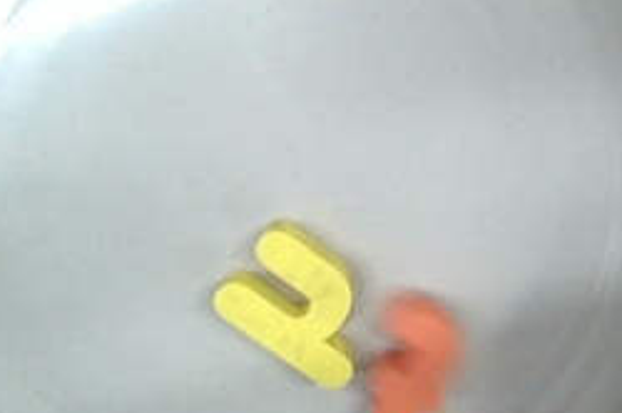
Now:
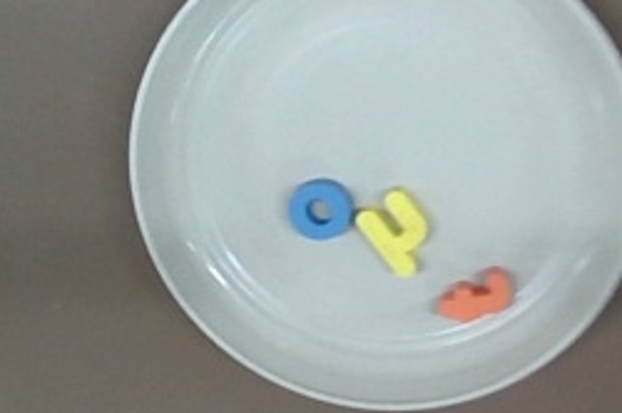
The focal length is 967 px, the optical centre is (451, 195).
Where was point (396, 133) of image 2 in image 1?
[245, 122]
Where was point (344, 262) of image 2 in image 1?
[221, 387]
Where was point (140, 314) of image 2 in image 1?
out of view
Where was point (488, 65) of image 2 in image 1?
out of view
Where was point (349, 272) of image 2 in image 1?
[235, 403]
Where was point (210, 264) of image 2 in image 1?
out of view
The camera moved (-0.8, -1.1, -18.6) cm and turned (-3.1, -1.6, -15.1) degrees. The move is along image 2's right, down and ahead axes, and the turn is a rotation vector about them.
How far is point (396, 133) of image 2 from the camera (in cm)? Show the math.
Same point in image 1: (245, 122)
Lens distortion: small
Without the rotation = (245, 122) rotated by (3.1, 1.6, 15.1) degrees = (304, 22)
Parallax in y = 22 - 133 = -111 px
Pixels from centre = 22 - 195 = -173 px
Depth = (focal length * move down - pixels from centre * move ahead) / parallax = (967 * (-1.1) - (-173) * (-18.6)) / (-111) = (-1063.7 - 3217.8) / (-111) = -4281.5 / (-111) = 38.6 cm
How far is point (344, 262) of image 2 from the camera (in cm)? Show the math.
Same point in image 1: (221, 387)
Lens distortion: small
Without the rotation = (221, 387) rotated by (3.1, 1.6, 15.1) degrees = (216, 271)
Parallax in x = 216 - 344 = -128 px
Pixels from centre = 216 - 451 = -235 px
Depth = (focal length * move right - pixels from centre * move ahead) / parallax = (967 * (-0.8) - (-235) * (-18.6)) / (-128) = (-773.6 - 4371) / (-128) = -5144.6 / (-128) = 40.2 cm
